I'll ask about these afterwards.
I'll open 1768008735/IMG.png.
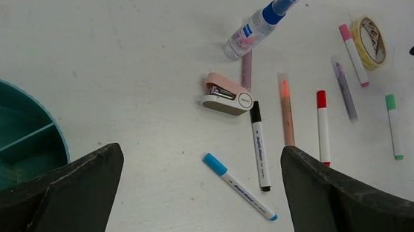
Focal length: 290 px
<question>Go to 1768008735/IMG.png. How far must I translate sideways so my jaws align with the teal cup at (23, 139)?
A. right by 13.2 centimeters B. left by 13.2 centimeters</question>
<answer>B</answer>
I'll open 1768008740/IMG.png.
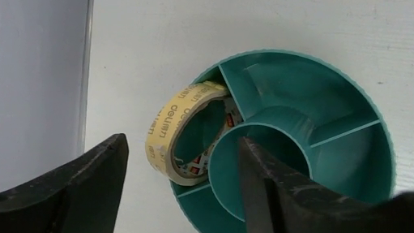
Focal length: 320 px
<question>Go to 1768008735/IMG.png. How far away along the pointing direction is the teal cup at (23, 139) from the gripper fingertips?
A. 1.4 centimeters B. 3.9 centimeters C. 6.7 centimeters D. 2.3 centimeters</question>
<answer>B</answer>
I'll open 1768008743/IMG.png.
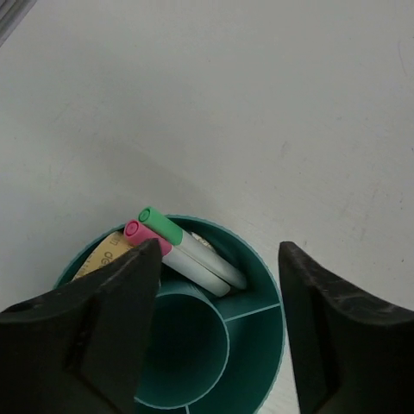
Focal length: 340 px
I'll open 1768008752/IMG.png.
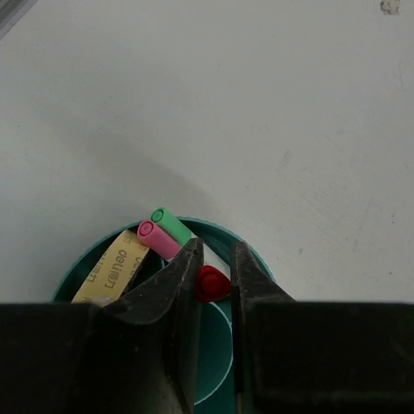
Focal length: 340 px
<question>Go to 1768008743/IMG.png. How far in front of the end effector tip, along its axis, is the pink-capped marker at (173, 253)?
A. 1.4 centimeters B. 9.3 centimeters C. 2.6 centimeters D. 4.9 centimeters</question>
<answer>C</answer>
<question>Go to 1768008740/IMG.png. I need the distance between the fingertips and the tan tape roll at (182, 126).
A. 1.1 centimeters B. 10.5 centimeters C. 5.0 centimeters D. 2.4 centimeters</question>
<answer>C</answer>
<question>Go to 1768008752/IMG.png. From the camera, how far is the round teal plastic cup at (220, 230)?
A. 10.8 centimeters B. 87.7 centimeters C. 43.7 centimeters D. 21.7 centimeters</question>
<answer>D</answer>
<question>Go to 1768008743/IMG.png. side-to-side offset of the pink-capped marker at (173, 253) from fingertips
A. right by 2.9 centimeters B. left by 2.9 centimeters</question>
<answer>B</answer>
